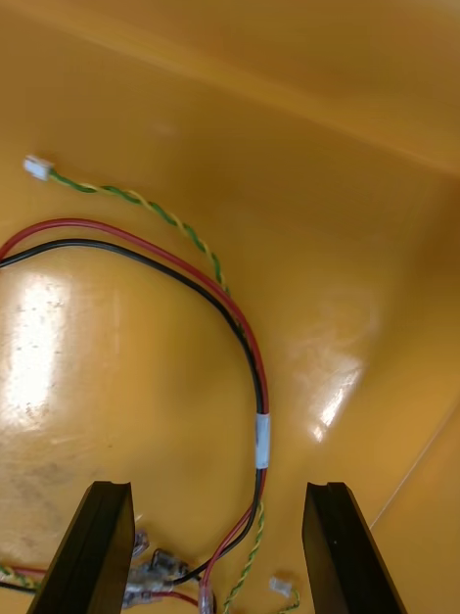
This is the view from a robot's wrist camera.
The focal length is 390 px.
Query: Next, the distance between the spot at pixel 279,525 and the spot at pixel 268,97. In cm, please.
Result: Approximately 14.9 centimetres.
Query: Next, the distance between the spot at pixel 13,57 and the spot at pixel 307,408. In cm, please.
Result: Approximately 12.5 centimetres.
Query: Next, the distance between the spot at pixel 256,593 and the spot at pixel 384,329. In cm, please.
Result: Approximately 13.4 centimetres.
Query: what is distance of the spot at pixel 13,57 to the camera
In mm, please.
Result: About 83 millimetres from the camera.
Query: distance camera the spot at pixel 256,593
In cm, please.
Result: That's 16.9 centimetres.
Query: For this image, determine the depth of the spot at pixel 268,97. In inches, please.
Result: Looks like 3.6 inches.
